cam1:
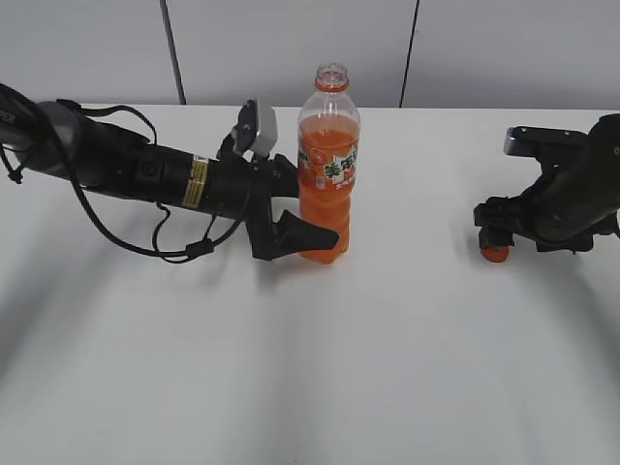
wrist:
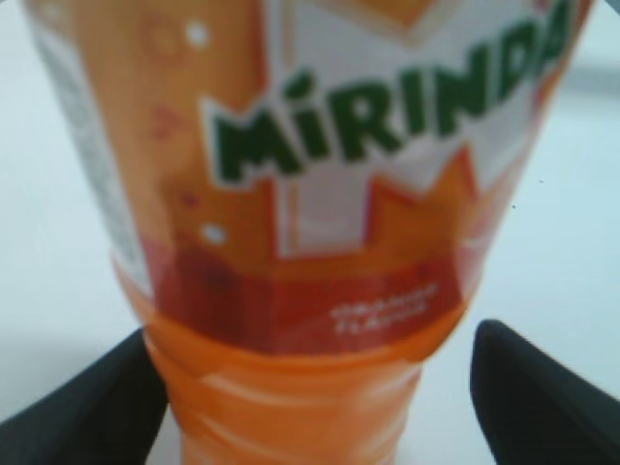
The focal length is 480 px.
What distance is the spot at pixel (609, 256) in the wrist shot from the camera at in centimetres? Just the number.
23.7
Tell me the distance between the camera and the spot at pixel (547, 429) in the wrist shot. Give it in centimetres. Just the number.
8.6
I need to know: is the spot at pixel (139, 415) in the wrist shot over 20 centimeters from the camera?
Nope.
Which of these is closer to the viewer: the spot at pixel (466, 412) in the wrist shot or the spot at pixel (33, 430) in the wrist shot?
spot at pixel (33, 430) in the wrist shot
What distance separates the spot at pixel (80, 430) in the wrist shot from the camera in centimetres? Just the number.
7.7
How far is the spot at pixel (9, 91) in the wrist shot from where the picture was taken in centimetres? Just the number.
29.9
